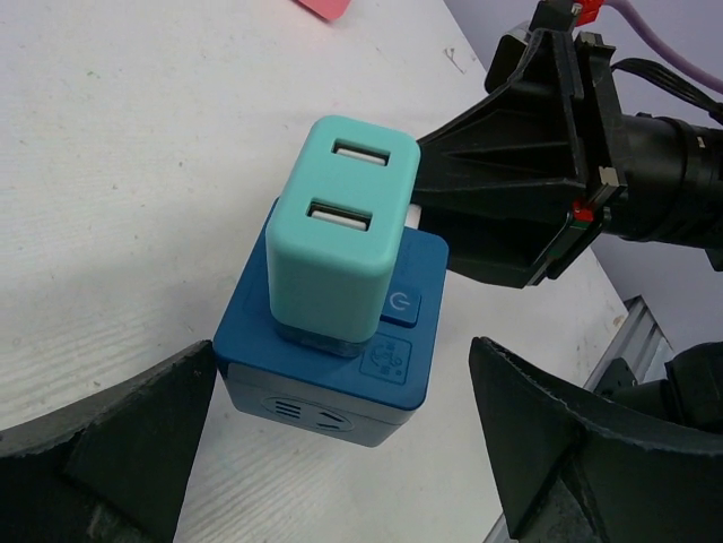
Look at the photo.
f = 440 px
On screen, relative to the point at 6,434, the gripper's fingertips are higher.
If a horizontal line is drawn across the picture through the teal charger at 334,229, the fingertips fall below it.
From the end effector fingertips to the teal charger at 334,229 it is 0.072 m.
